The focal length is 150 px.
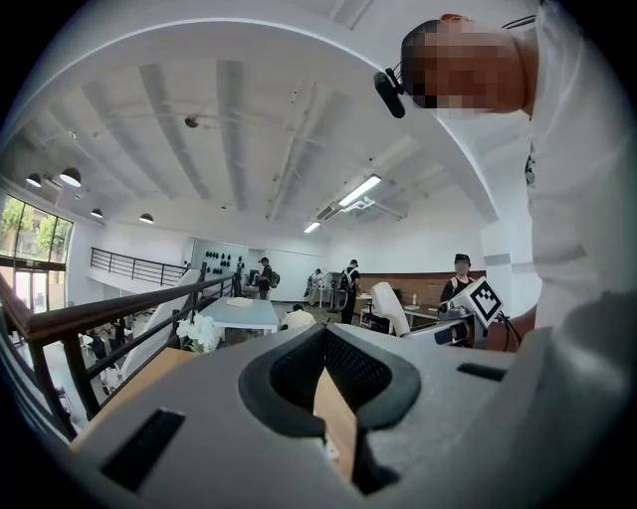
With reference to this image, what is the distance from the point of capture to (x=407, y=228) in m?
3.30

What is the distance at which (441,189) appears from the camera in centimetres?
254.6

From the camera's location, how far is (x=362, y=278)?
453.9 centimetres

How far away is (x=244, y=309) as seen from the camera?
1.64 m

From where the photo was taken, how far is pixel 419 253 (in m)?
2.97

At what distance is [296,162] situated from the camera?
270.7cm

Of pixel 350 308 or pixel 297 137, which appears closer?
pixel 297 137

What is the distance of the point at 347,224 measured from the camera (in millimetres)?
5130

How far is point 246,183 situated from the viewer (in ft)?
12.63

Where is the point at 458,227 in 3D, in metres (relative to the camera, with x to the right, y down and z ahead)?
(2.570, -0.453, 2.232)

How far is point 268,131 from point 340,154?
1.39m

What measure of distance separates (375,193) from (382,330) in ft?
10.46

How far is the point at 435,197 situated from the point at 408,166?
1017 mm

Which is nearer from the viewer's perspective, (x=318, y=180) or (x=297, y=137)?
(x=297, y=137)

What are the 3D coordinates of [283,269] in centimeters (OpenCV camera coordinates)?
(-153.2, 75.0, 586.8)

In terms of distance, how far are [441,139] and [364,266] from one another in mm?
4007

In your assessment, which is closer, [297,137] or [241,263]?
[297,137]
